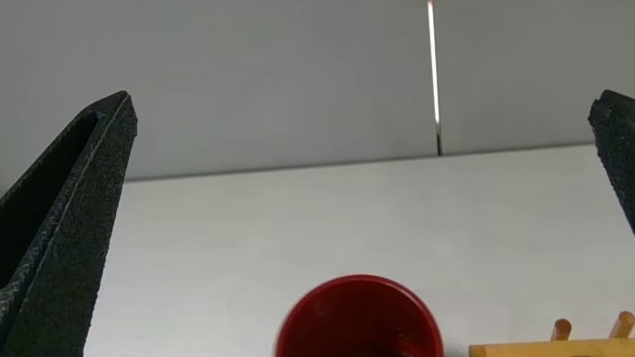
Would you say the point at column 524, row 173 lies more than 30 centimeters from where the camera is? yep
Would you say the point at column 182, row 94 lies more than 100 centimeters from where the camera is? nope
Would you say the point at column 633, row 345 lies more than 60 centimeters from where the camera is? nope
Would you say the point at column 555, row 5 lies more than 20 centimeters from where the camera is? yep
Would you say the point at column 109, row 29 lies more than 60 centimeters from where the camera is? nope
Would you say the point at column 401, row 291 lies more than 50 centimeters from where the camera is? nope
